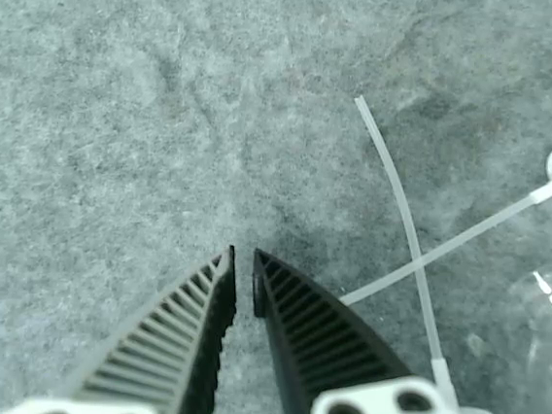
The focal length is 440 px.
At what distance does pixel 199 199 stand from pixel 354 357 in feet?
0.288

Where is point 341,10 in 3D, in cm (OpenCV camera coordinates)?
(2.5, -7.5, 16.8)

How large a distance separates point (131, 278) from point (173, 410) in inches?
3.26

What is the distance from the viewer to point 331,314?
0.330 feet

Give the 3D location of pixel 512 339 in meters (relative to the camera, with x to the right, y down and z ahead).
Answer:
(0.076, 0.043, 0.139)

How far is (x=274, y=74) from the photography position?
0.165m

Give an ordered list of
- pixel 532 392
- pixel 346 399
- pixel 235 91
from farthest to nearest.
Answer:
pixel 235 91 → pixel 532 392 → pixel 346 399

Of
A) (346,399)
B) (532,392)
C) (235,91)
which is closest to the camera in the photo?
(346,399)

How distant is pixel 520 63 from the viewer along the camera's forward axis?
0.158 m

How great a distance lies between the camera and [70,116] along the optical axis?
16.6 centimetres

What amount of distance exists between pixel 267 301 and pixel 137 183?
0.243ft

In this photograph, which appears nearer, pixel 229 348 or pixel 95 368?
pixel 95 368

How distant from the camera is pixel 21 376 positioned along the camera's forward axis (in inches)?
5.83

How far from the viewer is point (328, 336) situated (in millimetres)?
94

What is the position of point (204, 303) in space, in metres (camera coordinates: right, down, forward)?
(-0.017, 0.024, 0.107)

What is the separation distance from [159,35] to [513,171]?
139 mm

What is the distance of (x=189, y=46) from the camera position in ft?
0.555

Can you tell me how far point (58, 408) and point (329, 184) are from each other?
107 millimetres

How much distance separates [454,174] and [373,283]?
4.8 centimetres

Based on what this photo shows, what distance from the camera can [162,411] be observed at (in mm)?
76

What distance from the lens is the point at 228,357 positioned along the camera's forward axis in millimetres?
146

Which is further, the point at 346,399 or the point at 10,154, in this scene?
the point at 10,154

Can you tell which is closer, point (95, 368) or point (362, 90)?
point (95, 368)
